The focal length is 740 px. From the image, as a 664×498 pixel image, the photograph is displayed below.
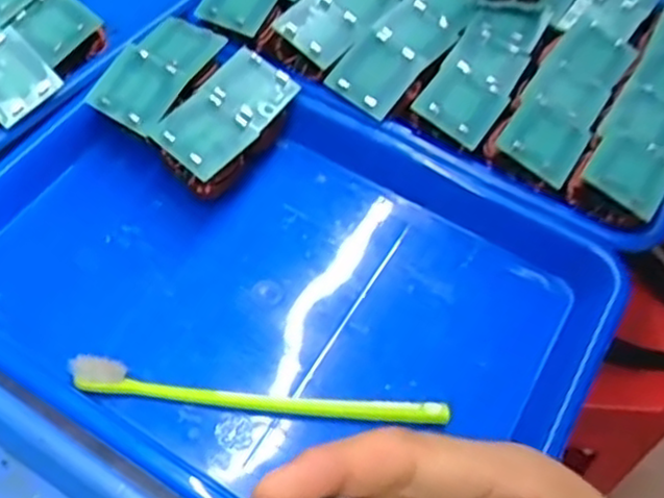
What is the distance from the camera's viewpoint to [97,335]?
0.377 metres

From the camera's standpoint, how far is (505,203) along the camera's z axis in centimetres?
45.2

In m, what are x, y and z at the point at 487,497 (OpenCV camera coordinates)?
(0.038, 0.062, 0.191)

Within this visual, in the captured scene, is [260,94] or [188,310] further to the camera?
[260,94]

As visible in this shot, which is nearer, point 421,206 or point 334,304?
point 334,304

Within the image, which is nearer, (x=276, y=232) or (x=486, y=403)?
(x=486, y=403)

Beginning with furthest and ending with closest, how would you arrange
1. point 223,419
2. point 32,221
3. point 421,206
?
point 421,206, point 32,221, point 223,419

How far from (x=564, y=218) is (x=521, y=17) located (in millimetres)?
163

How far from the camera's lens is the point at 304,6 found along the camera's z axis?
48.4cm

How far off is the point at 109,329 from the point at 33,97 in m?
0.149

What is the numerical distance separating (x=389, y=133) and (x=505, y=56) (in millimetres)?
103

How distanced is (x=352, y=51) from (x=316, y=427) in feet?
0.772

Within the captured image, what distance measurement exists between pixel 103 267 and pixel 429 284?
18.7 cm

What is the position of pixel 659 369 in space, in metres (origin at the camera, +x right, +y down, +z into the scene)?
(0.286, 0.107, 0.697)

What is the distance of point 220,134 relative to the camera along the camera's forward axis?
1.367 feet

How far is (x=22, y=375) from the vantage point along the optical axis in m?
0.336

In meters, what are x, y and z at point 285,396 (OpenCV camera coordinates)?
(-0.024, 0.076, 0.381)

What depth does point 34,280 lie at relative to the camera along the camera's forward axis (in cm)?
39.3

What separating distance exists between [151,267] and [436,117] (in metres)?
0.190

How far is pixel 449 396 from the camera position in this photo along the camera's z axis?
400mm

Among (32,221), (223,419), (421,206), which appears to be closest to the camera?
(223,419)

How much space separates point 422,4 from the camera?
513mm

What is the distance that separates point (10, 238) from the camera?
40.5cm
